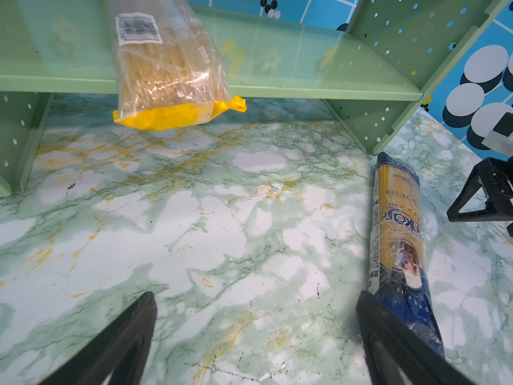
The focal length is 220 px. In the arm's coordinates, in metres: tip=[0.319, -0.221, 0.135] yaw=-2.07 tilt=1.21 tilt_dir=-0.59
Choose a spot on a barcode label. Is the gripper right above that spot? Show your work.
Barcode label: pixel (136, 26)
Where the gripper would land: (219, 344)
Gap right in the picture ≈ -0.087 m
Gap up in the picture ≈ 0.134 m
Picture right, in the arm's axes = (cos(yaw), sin(yaw)) = (cos(-2.07), sin(-2.07)) = (-0.479, -0.878)
Picture up, in the arm's axes = (-sin(yaw), cos(yaw)) = (0.878, -0.479)
Move = gap right × picture right + gap up × picture up = -0.087 × (-0.479, -0.878) + 0.134 × (0.878, -0.479) = (0.159, 0.012) m
Target = tip + move = (0.319, -0.221) + (0.159, 0.012) = (0.478, -0.209) m
Length of the move = √(0.159² + 0.012²) = 0.159 m
Lined up (within 0.02 m)? 0.159 ≥ 0.02, so no
